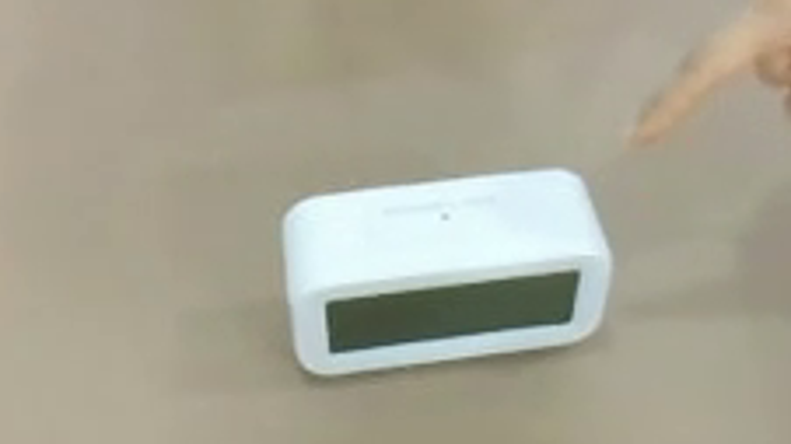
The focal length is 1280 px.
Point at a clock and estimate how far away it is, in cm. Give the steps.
Location: (470, 267)
Edge pixels: (289, 290), (608, 249)
Size in pixels = sqrt((608 - 289)**2 + (290 - 249)**2) = 322 px
Physical size ~ 13.2 cm
Distance from the camera = focal length * physical size / size in pixels = 1280 * 13.2 / 322 = 52.5 cm
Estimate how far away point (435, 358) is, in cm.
56.9
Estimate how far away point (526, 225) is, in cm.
52.7
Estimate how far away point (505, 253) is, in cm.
51.9
